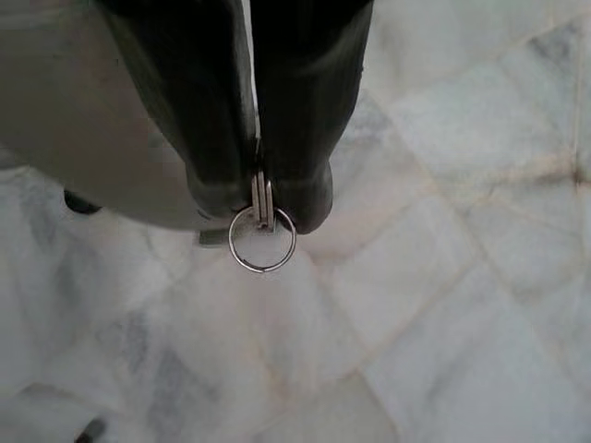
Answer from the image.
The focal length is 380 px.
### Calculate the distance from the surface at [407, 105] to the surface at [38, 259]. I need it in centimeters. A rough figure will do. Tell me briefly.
Looks like 67 cm.

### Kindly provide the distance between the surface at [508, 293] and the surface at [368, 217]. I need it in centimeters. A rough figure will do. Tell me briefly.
That's roughly 28 cm.

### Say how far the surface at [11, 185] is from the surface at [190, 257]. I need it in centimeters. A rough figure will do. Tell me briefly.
It's about 32 cm.

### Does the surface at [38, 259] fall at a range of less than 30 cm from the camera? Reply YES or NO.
NO.

